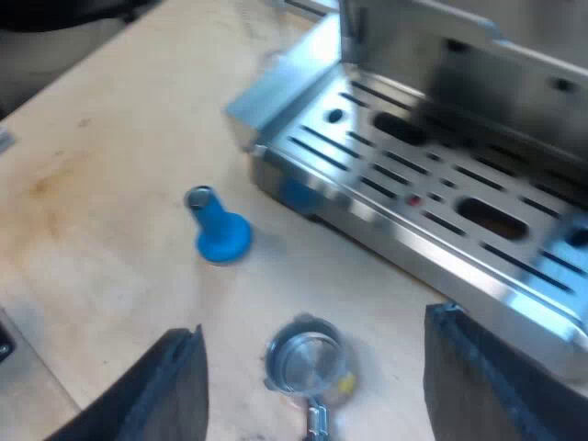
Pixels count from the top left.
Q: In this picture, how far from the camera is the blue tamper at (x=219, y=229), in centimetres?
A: It's roughly 47.1 centimetres from the lens.
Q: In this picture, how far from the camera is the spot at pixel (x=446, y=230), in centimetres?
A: It's roughly 40.0 centimetres from the lens.
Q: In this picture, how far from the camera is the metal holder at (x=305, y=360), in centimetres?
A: It's roughly 40.4 centimetres from the lens.
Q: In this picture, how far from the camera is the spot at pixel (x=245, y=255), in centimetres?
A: It's roughly 49.3 centimetres from the lens.
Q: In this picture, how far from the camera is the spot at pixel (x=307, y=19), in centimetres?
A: It's roughly 66.0 centimetres from the lens.
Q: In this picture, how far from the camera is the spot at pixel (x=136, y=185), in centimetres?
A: It's roughly 57.0 centimetres from the lens.
